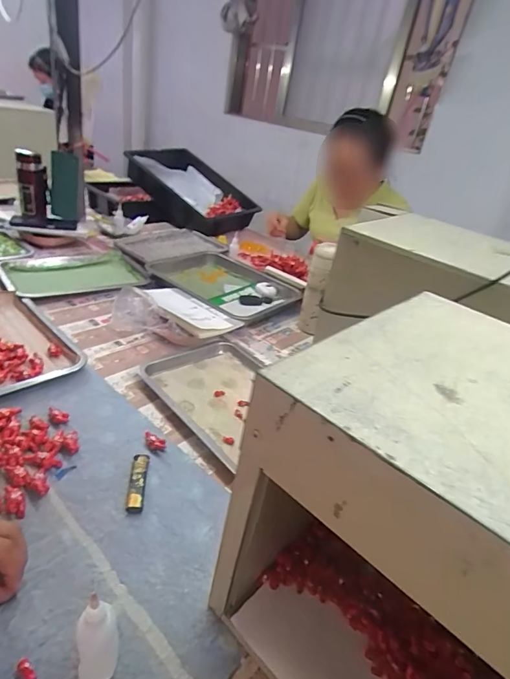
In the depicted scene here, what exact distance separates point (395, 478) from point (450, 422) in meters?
0.060

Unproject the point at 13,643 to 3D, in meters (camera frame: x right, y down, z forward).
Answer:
(-0.207, 0.260, 0.336)

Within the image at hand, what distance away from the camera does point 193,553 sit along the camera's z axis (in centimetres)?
42.9

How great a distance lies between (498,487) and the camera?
197 millimetres

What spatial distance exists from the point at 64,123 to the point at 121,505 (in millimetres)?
1134

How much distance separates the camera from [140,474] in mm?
491

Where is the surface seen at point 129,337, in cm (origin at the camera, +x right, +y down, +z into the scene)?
(-24.3, -0.4, 76.3)

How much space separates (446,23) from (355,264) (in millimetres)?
1664

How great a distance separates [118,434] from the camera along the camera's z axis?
554mm

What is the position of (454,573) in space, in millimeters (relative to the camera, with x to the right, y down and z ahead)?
(98, 115, 194)

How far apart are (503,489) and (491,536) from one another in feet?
0.103

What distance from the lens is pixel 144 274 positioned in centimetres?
100.9

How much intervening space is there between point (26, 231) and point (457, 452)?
1.176 metres

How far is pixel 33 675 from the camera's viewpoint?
0.317 meters

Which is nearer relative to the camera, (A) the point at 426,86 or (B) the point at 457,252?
(B) the point at 457,252

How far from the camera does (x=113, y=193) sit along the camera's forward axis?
163.9 centimetres

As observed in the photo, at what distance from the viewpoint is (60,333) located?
71.8 cm

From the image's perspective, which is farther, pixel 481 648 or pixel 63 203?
pixel 63 203

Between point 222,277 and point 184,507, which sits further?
point 222,277

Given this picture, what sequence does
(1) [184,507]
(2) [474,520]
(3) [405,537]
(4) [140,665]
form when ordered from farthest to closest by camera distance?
(1) [184,507], (4) [140,665], (3) [405,537], (2) [474,520]

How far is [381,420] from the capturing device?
0.749 feet

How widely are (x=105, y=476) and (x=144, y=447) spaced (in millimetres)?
65

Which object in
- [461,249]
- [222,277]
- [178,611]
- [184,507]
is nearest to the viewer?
[178,611]
